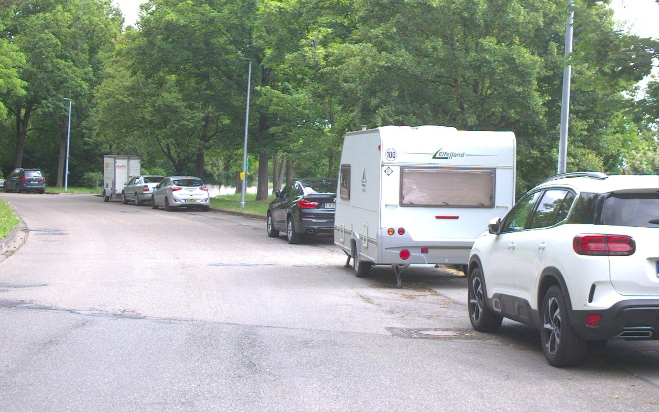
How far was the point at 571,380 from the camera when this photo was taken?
9599 millimetres

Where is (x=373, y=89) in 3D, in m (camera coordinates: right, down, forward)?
(1.09, -2.66, 28.00)

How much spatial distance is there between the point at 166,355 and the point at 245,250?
622 inches

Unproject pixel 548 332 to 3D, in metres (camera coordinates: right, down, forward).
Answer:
(2.04, 1.20, 10.82)

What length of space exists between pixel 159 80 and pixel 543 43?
27668mm

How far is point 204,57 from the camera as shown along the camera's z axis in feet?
163

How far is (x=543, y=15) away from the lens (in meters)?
26.7

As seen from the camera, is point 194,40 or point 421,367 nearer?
point 421,367

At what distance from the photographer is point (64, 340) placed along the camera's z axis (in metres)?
11.5

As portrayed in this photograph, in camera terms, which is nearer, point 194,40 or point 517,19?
point 517,19

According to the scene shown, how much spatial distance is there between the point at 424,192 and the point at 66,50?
204ft

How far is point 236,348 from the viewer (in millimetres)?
11201

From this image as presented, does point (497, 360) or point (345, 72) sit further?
point (345, 72)

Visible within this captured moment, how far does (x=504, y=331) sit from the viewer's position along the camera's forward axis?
41.3ft

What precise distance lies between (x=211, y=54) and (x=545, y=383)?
41.7 m

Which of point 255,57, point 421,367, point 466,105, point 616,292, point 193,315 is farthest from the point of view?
point 255,57

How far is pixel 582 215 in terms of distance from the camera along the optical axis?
10110 millimetres

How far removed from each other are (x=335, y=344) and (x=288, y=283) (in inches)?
275

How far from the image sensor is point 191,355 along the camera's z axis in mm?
10633

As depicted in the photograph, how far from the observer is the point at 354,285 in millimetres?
18449

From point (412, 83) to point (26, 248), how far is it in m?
10.2

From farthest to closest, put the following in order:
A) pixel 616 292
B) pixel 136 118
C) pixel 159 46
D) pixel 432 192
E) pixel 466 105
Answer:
pixel 136 118 > pixel 159 46 > pixel 466 105 > pixel 432 192 > pixel 616 292

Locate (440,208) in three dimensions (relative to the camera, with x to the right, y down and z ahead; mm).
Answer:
(1716, 99, 17875)
